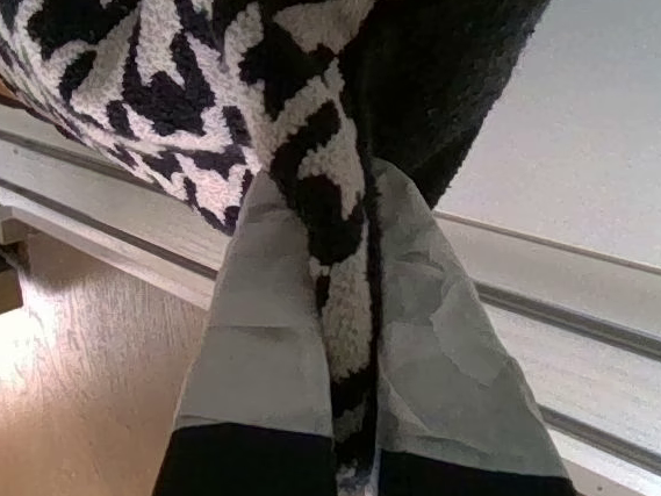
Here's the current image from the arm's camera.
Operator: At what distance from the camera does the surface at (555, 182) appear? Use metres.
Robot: ~0.260 metres.
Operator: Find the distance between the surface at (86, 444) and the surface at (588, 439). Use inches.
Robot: ~24.9 inches.
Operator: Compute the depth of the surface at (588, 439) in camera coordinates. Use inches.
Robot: ~11.1 inches.
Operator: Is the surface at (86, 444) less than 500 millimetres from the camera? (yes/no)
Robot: No.
